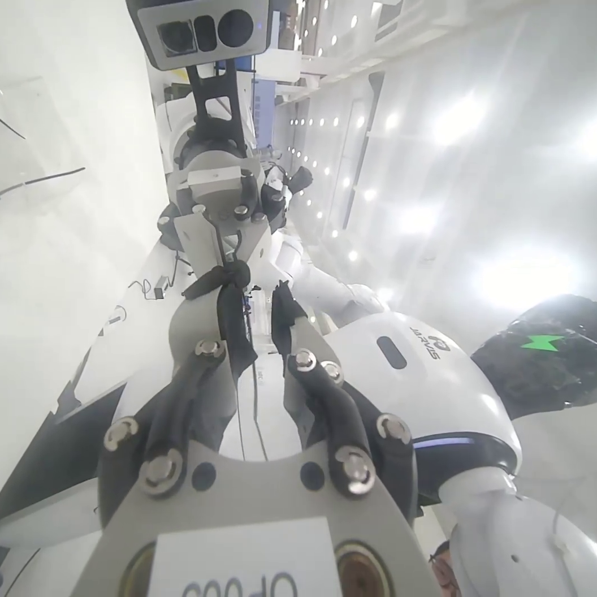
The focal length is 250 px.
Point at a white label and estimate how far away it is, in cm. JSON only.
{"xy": [287, 558], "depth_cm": 4.7}
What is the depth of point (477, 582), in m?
0.290
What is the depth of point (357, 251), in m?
6.105
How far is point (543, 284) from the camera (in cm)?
337.4
